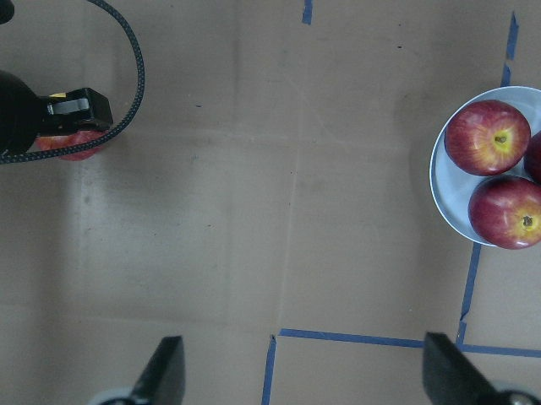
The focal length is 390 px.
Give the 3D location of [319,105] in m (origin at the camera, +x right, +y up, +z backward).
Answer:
(0.055, 0.114, -0.457)

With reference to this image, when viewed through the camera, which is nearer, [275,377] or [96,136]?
[96,136]

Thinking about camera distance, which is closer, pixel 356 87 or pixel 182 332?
pixel 356 87

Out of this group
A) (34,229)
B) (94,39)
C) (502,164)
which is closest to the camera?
(502,164)

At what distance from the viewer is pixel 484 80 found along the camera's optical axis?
1.487 ft

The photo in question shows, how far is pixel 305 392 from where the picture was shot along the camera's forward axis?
509mm

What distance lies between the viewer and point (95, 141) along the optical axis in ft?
1.234

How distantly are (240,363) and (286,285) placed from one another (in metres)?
0.119

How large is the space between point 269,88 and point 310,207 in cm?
14.8

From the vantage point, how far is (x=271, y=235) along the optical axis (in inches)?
18.86

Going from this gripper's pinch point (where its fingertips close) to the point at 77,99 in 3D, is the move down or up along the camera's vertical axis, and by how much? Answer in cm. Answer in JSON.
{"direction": "up", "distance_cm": 14.5}

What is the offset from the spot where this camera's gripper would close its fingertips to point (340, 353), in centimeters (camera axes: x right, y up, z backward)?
(7.5, -13.6, -34.1)

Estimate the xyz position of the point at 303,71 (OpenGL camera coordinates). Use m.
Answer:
(0.035, 0.151, -0.452)

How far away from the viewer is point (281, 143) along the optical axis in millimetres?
463

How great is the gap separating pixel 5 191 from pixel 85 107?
0.728 ft

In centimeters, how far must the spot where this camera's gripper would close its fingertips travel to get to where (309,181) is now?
32.2

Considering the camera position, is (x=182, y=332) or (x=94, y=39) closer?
(x=94, y=39)

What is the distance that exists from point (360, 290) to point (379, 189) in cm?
12.8

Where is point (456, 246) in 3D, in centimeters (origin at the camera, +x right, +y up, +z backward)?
(22.5, -5.4, -48.1)

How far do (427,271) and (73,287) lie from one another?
439 mm

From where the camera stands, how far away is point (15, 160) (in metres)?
0.304

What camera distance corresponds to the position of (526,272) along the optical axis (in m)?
0.486

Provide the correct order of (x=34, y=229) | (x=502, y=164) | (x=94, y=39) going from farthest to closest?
1. (x=34, y=229)
2. (x=94, y=39)
3. (x=502, y=164)

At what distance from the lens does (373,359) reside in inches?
19.78

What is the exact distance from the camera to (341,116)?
0.459 meters

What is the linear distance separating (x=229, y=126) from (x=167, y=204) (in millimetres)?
119

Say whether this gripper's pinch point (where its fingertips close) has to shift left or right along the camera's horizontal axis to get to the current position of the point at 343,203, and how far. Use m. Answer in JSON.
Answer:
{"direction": "right", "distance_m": 0.074}
